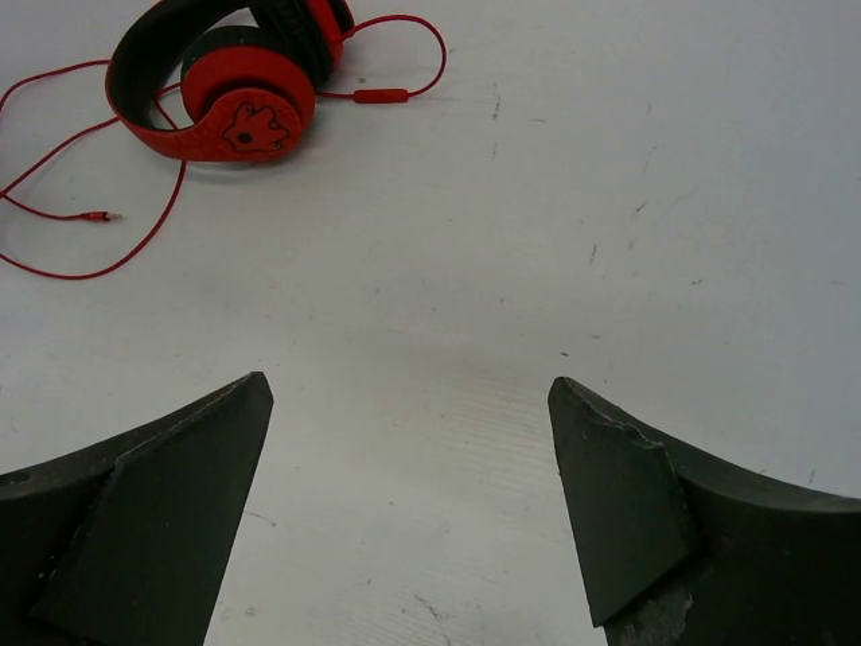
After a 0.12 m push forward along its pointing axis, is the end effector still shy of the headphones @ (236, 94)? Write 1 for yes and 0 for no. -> 1
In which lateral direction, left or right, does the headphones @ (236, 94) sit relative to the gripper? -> left
